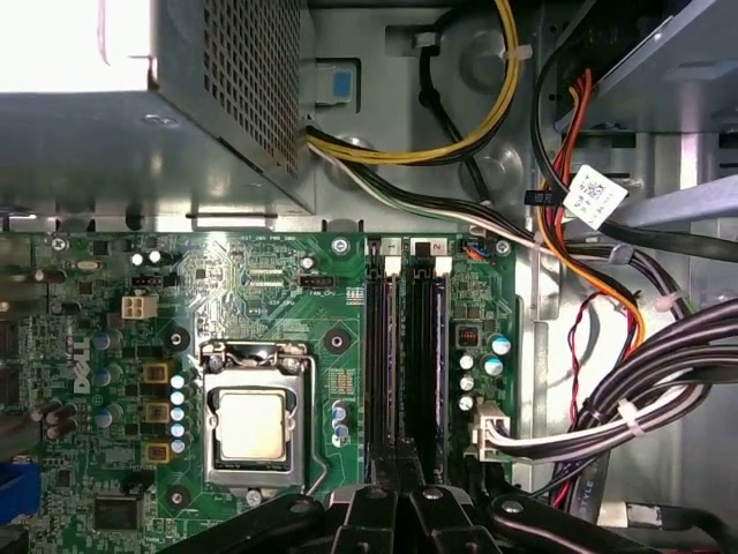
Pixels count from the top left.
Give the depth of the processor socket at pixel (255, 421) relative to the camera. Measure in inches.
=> 8.0 inches
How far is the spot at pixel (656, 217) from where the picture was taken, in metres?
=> 0.121 metres
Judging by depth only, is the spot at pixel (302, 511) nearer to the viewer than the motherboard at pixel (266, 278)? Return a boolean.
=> true
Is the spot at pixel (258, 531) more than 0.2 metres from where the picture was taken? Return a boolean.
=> false
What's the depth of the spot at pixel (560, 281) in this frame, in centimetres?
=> 21.0 centimetres
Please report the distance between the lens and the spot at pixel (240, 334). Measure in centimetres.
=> 20.9 centimetres
